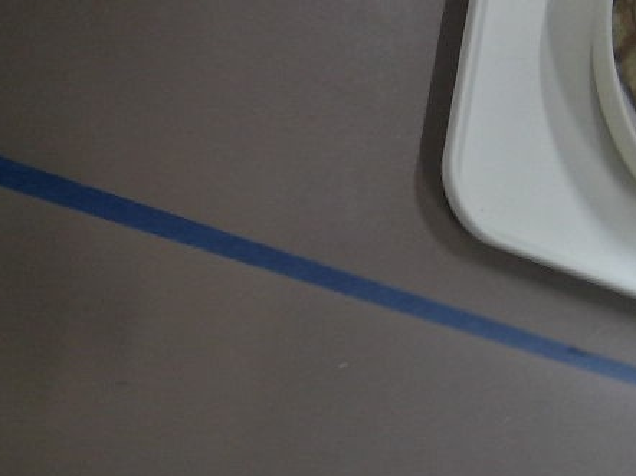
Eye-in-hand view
Distance between point x=115, y=256 and point x=343, y=7 please
A: 151 millimeters
B: 224 millimeters
=> A: 151 millimeters
Estimate depth: point x=58, y=62.
A: 689 millimeters
B: 244 millimeters
C: 1160 millimeters
D: 410 millimeters
=> B: 244 millimeters
Range to point x=343, y=7?
A: 641 millimeters
B: 303 millimeters
=> B: 303 millimeters
